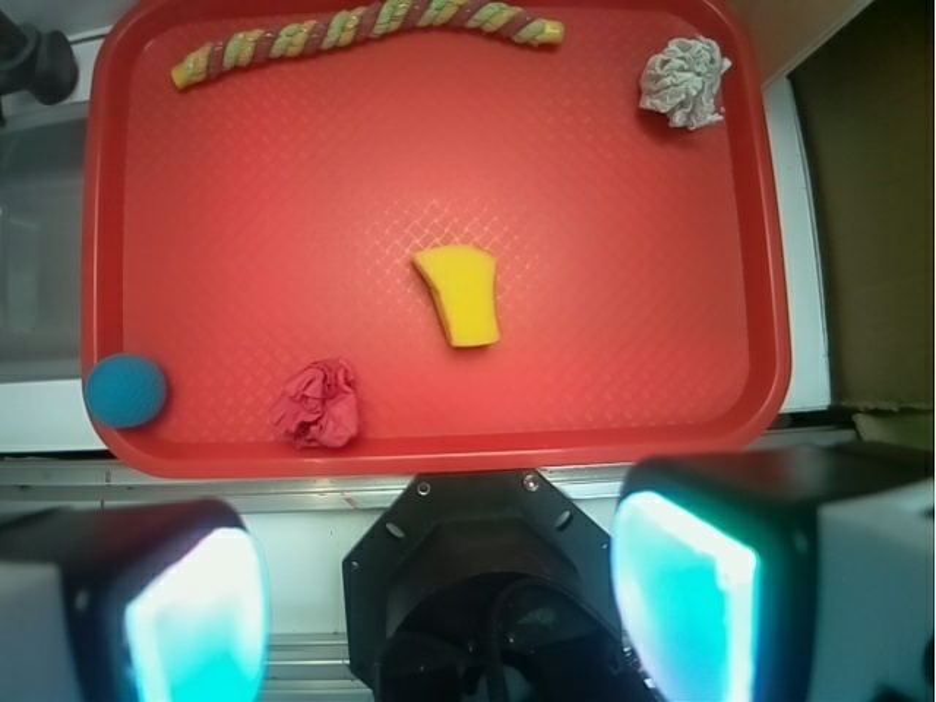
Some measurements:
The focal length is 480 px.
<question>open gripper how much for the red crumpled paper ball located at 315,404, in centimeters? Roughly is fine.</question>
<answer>Approx. 5cm</answer>
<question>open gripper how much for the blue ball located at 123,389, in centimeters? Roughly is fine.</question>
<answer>Approx. 4cm</answer>
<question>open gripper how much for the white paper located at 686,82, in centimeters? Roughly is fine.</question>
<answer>Approx. 4cm</answer>
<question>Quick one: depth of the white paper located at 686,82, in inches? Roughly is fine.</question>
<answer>Approx. 10in</answer>
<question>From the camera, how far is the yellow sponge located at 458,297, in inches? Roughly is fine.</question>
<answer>Approx. 11in</answer>
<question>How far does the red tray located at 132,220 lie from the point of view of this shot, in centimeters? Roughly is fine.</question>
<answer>Approx. 28cm</answer>
